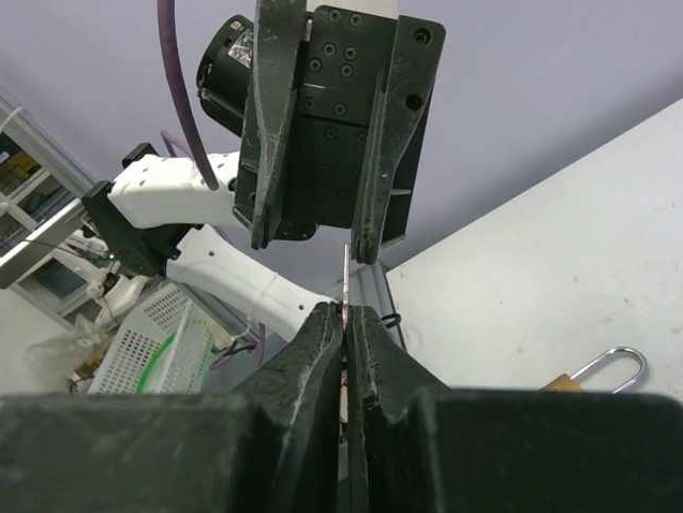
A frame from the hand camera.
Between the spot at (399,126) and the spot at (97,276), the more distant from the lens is the spot at (97,276).
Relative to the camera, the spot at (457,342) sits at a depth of 626 millimeters.
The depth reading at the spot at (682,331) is 462 millimeters.
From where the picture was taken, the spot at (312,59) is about 210 millimeters away.
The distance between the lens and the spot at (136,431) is 33 millimeters.
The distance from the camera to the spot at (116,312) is 1369 millimeters.
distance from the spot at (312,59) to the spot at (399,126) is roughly 54 millimeters
